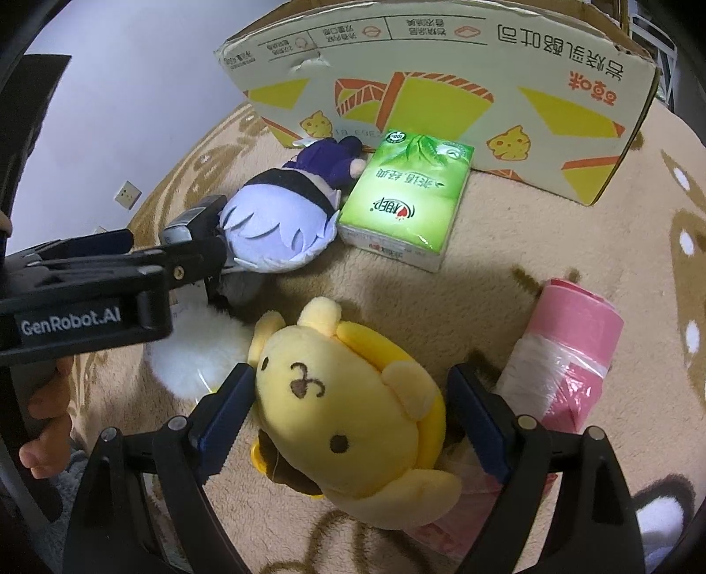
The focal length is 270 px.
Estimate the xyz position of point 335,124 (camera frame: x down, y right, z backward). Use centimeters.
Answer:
(-11.3, -1.1, -15.8)

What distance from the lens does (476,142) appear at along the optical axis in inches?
4.90

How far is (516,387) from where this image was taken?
93mm

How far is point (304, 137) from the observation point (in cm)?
18.3

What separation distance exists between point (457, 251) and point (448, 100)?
0.08 meters

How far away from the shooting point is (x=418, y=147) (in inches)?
5.09

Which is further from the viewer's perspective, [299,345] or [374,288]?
[374,288]

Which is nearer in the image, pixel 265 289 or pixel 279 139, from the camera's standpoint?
pixel 265 289

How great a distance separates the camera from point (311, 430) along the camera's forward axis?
83 millimetres

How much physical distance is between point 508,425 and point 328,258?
123 millimetres

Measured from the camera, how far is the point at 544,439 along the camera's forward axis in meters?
0.06

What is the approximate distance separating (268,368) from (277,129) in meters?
0.18

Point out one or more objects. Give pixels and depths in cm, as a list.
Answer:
- pink roll (570, 353): 8.5 cm
- green tissue pack (405, 198): 11.9 cm
- yellow plush (353, 405): 8.4 cm
- purple-haired doll (273, 229): 12.2 cm
- beige rug (507, 247): 12.7 cm
- cardboard box (441, 88): 9.9 cm

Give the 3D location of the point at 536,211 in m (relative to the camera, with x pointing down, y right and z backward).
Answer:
(-0.048, 0.107, -0.127)

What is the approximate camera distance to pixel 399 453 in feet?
0.26

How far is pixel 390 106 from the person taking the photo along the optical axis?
12.5 cm

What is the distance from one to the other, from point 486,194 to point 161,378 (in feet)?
0.70
